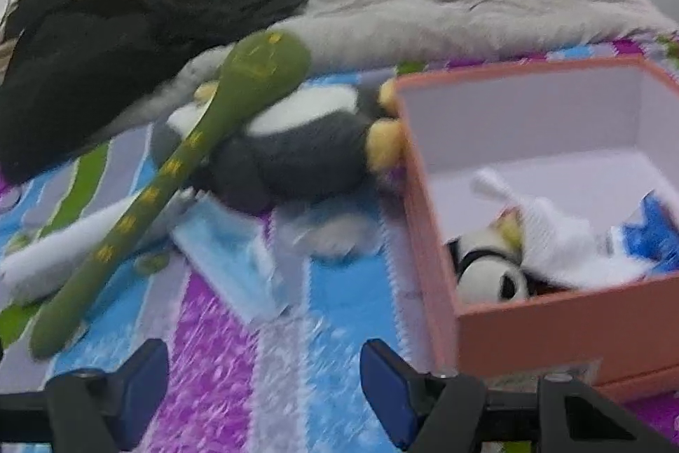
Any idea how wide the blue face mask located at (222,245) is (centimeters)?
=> 6.8 centimeters
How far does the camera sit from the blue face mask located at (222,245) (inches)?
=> 20.7 inches
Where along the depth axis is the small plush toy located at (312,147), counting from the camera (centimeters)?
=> 49.2 centimeters
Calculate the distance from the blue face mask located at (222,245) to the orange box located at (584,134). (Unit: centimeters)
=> 43.0 centimeters
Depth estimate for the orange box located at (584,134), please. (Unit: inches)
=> 20.1 inches
